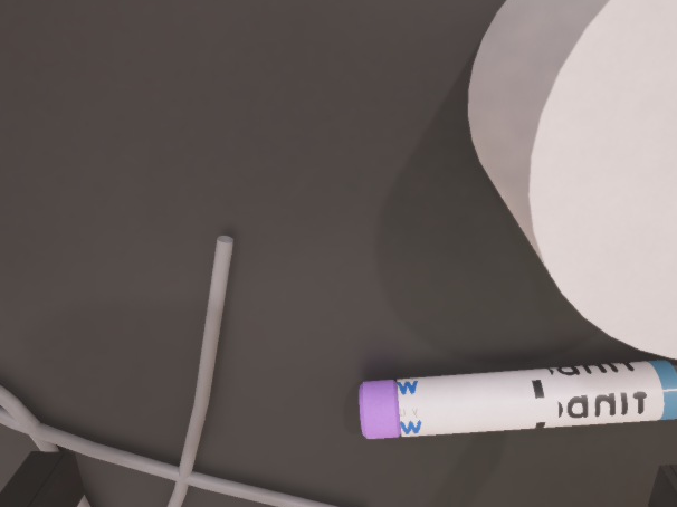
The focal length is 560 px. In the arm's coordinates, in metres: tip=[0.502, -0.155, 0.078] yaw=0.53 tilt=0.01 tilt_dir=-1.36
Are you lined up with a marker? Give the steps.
Marker: pixel (532, 399)
Going straight down, the gripper lands at: (367, 315)
Offset right in the image ≈ 0.039 m
Offset up in the image ≈ -0.015 m
Image right, in the arm's axes = (cos(yaw), sin(yaw)) = (cos(0.53), sin(0.53)) = (0.863, 0.506)
Image up, in the arm's axes = (-sin(yaw), cos(yaw)) = (-0.506, 0.863)
Move = offset right × image right + offset up × image up = 0.039 × (0.863, 0.506) + (-0.015) × (-0.506, 0.863) = (0.041, 0.007) m
New position = tip + move = (0.502, -0.155) + (0.041, 0.007) = (0.543, -0.148) m
Length of the move = √(0.041² + 0.007²) = 0.042 m
Lined up (within 0.02 m)? 0.042 ≥ 0.02, so no
